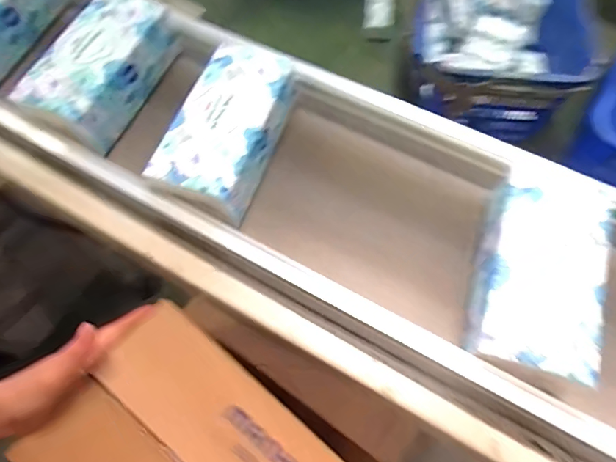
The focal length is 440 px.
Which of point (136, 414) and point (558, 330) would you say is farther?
point (136, 414)

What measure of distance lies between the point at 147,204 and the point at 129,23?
0.192m

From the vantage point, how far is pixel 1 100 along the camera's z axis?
1.484 feet

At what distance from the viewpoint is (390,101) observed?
492 millimetres

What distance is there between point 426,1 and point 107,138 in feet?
4.000

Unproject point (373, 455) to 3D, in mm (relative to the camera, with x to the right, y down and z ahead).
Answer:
(110, 378, 743)

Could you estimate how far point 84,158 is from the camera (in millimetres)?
455

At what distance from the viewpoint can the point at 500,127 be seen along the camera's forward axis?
1.373 m

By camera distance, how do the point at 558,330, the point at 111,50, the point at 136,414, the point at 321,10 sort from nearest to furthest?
the point at 558,330
the point at 136,414
the point at 111,50
the point at 321,10

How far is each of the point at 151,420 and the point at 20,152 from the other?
329 millimetres

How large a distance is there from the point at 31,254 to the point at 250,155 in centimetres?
67.0

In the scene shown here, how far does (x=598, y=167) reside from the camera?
45.31 inches

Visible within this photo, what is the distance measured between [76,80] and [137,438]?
337mm

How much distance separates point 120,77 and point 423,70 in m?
1.021

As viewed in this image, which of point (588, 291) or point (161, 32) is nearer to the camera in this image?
point (588, 291)

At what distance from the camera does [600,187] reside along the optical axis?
389mm

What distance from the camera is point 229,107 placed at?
42.7cm

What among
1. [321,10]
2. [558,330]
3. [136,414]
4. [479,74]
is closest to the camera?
[558,330]

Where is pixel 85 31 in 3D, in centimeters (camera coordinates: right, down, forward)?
(-21.6, -19.4, 42.8)

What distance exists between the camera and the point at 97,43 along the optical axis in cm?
43.3

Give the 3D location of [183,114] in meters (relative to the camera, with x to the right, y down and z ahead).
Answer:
(-0.121, -0.114, 0.429)

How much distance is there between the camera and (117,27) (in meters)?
0.449

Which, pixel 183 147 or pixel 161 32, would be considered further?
pixel 161 32
